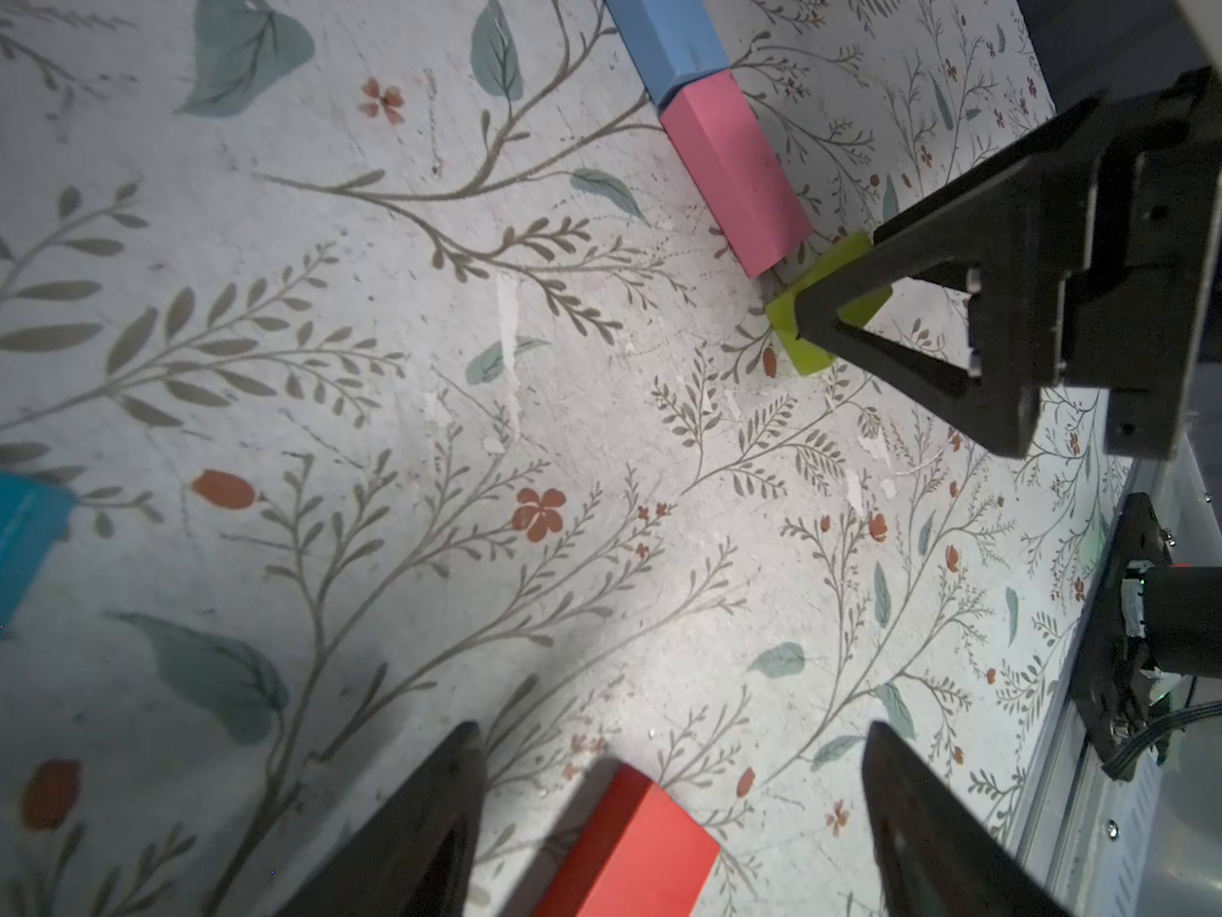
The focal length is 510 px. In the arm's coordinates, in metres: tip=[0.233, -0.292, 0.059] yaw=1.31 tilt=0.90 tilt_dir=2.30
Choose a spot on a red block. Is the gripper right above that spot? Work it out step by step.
Red block: pixel (638, 849)
Where the gripper would land: (574, 706)
Gap right in the picture ≈ 0.012 m
Gap up in the picture ≈ -0.028 m
Picture right, in the arm's axes = (cos(yaw), sin(yaw)) = (cos(1.31), sin(1.31)) = (0.258, 0.966)
Picture up, in the arm's axes = (-sin(yaw), cos(yaw)) = (-0.966, 0.258)
Move = gap right × picture right + gap up × picture up = 0.012 × (0.258, 0.966) + (-0.028) × (-0.966, 0.258) = (0.030, 0.004) m
New position = tip + move = (0.233, -0.292) + (0.030, 0.004) = (0.263, -0.288) m
Distance to move = √(0.030² + 0.004²) = 0.030 m
Lined up (within 0.02 m)? 0.030 ≥ 0.02, so no
